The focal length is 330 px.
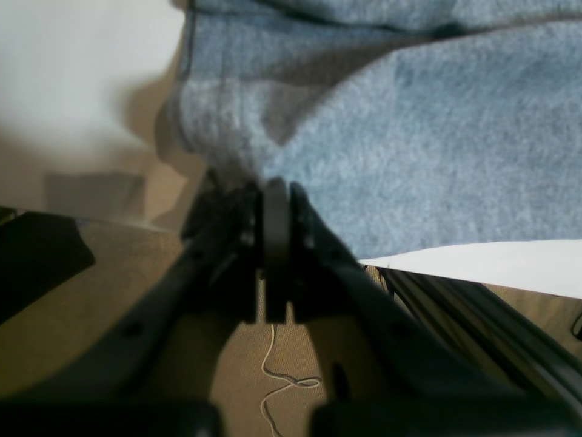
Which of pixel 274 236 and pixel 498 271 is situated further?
pixel 498 271

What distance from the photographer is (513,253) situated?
0.620 ft

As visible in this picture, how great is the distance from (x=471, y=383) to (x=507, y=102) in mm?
150

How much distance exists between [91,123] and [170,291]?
0.392 ft

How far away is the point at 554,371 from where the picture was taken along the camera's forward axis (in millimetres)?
253

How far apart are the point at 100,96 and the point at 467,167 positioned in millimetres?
173

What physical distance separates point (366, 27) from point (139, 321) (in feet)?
0.455

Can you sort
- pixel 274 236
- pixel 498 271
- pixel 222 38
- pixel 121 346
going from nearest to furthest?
pixel 121 346, pixel 274 236, pixel 222 38, pixel 498 271

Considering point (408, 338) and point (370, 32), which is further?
point (370, 32)

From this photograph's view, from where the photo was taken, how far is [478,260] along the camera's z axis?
0.190 m

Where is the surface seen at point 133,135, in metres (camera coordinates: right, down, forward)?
(-0.074, -0.039, 0.151)

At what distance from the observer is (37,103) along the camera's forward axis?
146mm

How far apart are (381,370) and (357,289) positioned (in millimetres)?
18

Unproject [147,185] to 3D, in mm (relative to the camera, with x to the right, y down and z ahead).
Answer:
(-72, -16, 159)

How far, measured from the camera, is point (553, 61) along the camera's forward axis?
0.149 m

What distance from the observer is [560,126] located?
16.5cm

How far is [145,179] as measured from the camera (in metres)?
0.159

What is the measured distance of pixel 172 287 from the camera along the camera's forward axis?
0.072 metres

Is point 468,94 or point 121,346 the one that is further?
point 468,94

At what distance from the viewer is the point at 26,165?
155mm

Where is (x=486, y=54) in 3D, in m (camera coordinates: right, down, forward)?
(0.082, -0.069, 0.144)

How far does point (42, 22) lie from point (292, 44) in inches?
4.26

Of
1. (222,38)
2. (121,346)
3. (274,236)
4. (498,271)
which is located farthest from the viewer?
(498,271)
